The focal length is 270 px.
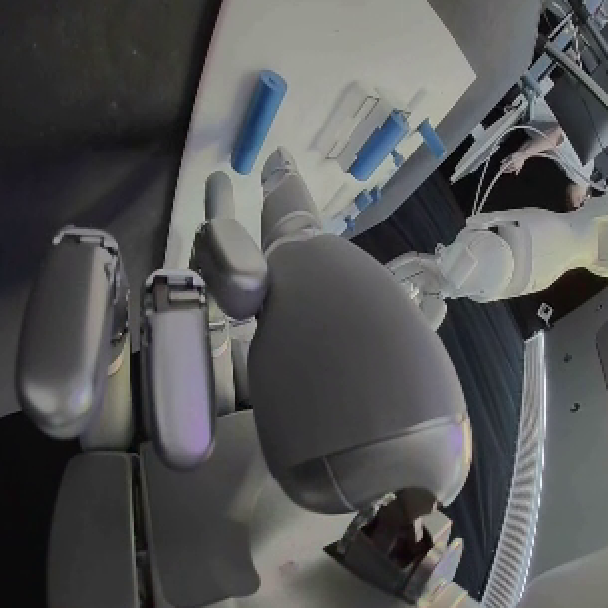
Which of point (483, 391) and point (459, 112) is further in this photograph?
point (483, 391)

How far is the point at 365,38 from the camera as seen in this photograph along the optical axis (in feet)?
0.399

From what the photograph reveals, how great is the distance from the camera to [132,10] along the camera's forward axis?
5.2cm

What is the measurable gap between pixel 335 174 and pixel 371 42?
0.137m

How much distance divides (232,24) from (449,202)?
2.699m

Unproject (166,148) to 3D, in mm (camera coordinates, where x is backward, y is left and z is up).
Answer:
(-111, 68, 60)

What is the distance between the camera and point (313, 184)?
0.249 m

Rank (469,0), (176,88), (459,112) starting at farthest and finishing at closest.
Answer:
(459,112) → (469,0) → (176,88)

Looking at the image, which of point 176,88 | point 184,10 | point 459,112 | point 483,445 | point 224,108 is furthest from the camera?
point 483,445

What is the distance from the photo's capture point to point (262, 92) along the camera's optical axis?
0.336ft

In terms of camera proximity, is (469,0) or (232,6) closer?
(232,6)

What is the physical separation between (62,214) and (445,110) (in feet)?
1.423

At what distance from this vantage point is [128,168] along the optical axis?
0.104 metres

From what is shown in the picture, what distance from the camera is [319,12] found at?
0.092 m

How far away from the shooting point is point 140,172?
11.1cm

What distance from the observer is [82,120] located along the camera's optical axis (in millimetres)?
70

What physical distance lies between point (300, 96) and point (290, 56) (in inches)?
1.15

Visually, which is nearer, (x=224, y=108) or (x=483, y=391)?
(x=224, y=108)

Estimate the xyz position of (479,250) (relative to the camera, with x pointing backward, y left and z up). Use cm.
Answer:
(-38.1, -28.4, 5.9)

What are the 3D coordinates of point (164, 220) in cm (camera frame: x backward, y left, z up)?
(-15.4, 9.0, 4.2)

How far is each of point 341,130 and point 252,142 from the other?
82mm

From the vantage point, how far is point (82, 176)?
8.8 centimetres

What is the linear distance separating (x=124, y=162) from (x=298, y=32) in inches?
3.78
